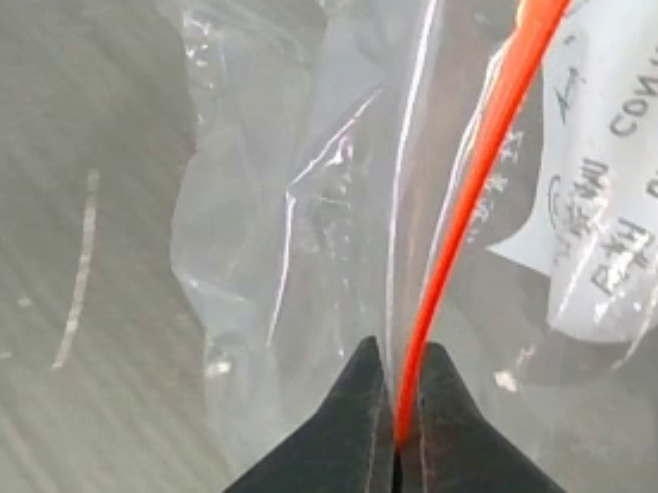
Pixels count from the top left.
Compute the depth of the spot at (x=265, y=375) in camera coordinates.
A) 3515 millimeters
B) 740 millimeters
C) 340 millimeters
D) 1613 millimeters

C) 340 millimeters

how far away is the spot at (x=58, y=220) from the camera in this shot
A) 224 millimeters
B) 385 millimeters
C) 663 millimeters
D) 1142 millimeters

B) 385 millimeters

depth of the spot at (x=32, y=132)
A) 395 millimeters
B) 785 millimeters

A) 395 millimeters

Is the camera more than 150 millimeters away from the spot at (x=149, y=396)?
A) Yes
B) No

A) Yes

Guess how far the spot at (x=120, y=77) is from the lens.
A) 1633 millimeters
B) 788 millimeters
C) 380 millimeters
D) 183 millimeters

C) 380 millimeters

How far does the camera sit from the spot at (x=65, y=227)?
A) 383 millimeters
B) 635 millimeters
C) 1745 millimeters
D) 1053 millimeters

A) 383 millimeters

Taking depth into account, what's the distance between the spot at (x=56, y=79) and the spot at (x=149, y=396)?
A) 136 millimeters
B) 205 millimeters

A) 136 millimeters

Distance, the spot at (x=65, y=227) to the spot at (x=32, y=132)?
A) 44 millimeters
B) 30 millimeters

A) 44 millimeters

